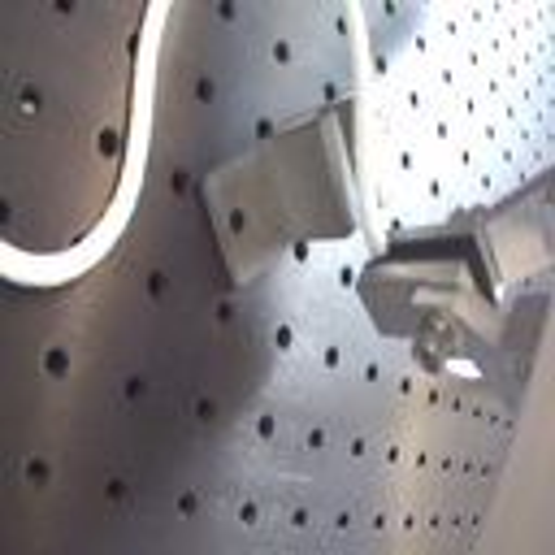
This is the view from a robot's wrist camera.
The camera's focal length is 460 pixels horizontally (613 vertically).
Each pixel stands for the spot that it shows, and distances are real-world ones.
How far from the spot at (41, 301) is the spot at (192, 262)? Answer in a sentence.
=> The estimated distance from the spot at (41, 301) to the spot at (192, 262) is 48 mm.
Depth-wise, which is further back, the spot at (41, 301) or the fixture at (284, 197)? Answer in a sentence.
=> Comparing the fixture at (284, 197) and the spot at (41, 301), the more distant object is the fixture at (284, 197).
How far away does the spot at (192, 84) sit from the point where this was shot? Answer in a sentence.
=> The z-distance from the camera to the spot at (192, 84) is 140 mm.
How far away from the viewer does the spot at (136, 197) sit? Answer in a sentence.
=> Measured from the camera, the spot at (136, 197) is 126 mm away.
What's the depth of the spot at (153, 344) in this frame? Answer in a sentence.
=> From the viewpoint of this photo, the spot at (153, 344) is 134 mm away.
In this picture, how far from the camera is the spot at (401, 392)? Answer in a sentence.
=> Judging by eye, the spot at (401, 392) is 205 mm from the camera.
